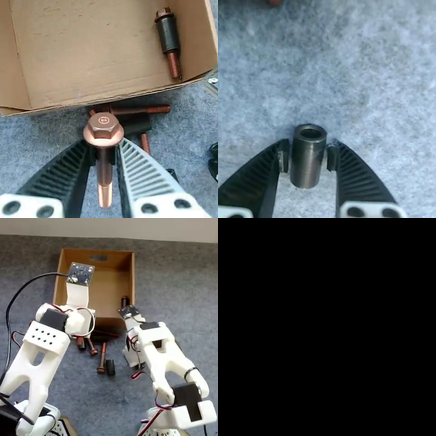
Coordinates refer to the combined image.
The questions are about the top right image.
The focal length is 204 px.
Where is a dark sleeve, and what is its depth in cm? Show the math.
Pixel: (307, 158)
Opposite edges: (303, 188), (311, 124)
Apparent size = sqrt((311 - 303)^2 + (188 - 124)^2) = 64 px
Physical size: about 3.5 cm
Depth = focal length * physical size / apparent size = 204 * 3.5 / 64 = 11.2 cm
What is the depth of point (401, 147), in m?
0.12
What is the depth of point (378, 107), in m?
0.11
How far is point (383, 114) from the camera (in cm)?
10.9
